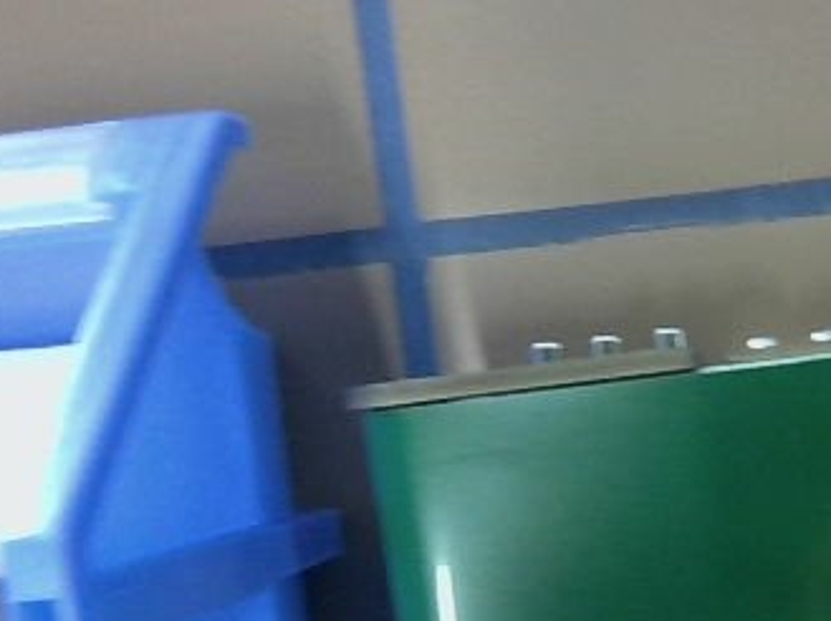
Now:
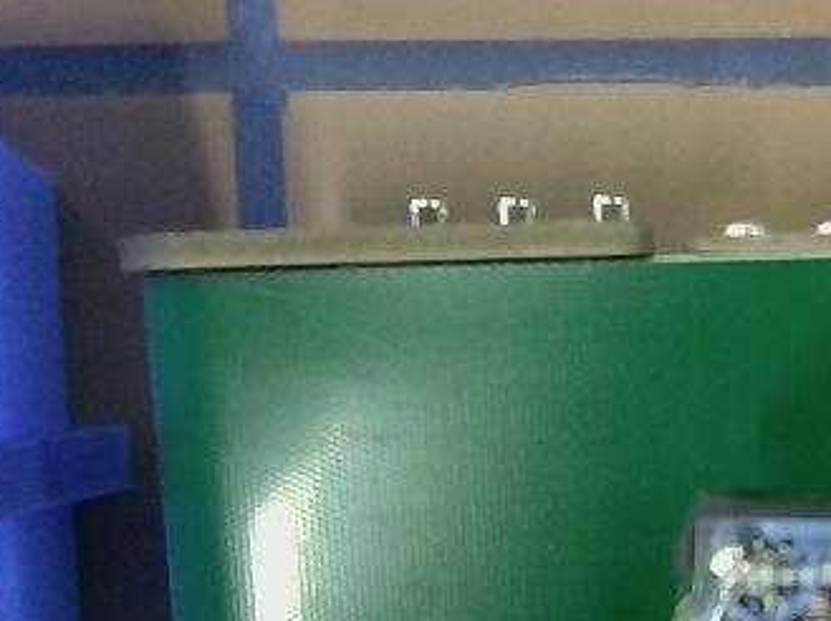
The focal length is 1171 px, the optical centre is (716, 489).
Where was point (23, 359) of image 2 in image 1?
[265, 469]
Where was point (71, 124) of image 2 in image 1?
[279, 296]
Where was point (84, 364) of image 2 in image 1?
[299, 467]
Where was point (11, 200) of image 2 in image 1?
[250, 359]
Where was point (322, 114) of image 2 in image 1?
[455, 272]
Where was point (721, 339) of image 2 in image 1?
[750, 421]
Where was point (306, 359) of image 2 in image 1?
[476, 458]
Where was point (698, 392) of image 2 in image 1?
[737, 458]
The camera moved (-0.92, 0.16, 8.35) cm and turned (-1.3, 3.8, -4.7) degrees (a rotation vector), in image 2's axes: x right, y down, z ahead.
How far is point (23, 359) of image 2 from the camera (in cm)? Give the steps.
Match in image 1: (265, 469)
Lens distortion: small
Corrected for the turn = (265, 469) rotated by (1.3, -3.8, 4.7) degrees = (177, 400)
Shift in x = 177 - 23 = 154 px
Pixels from centre = 177 - 716 = -539 px
Depth = (focal length · move right - pixels from centre · move ahead) / shift = (1171 · (-0.92) - (-539) · 8.35) / 154 = (-1077.32 - (-4500.65)) / 154 = 3423.33 / 154 = 22.2 cm
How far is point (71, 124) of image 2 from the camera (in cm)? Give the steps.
Match in image 1: (279, 296)
Lens distortion: small
Corrected for the turn = (279, 296) rotated by (1.3, -3.8, 4.7) degrees = (205, 223)
Shift in x = 205 - 71 = 134 px
Pixels from centre = 205 - 716 = -511 px
Depth = (focal length · move right - pixels from centre · move ahead) / shift = (1171 · (-0.92) - (-511) · 8.35) / 134 = (-1077.32 - (-4266.85)) / 134 = 3189.53 / 134 = 23.8 cm
